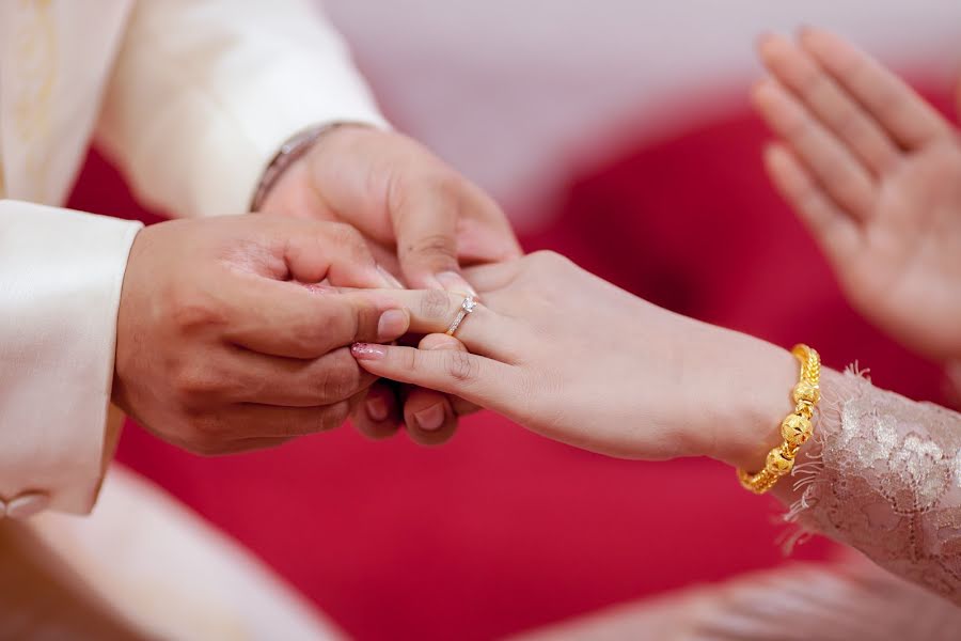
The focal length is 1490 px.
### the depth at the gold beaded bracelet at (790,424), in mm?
570 mm.

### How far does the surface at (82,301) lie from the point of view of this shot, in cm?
53.3 cm.

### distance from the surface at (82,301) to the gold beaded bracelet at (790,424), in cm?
26.7 cm.

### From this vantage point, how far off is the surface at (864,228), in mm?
816 mm.

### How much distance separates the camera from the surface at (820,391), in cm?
58.3 cm.

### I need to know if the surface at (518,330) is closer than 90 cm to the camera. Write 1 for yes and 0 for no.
1

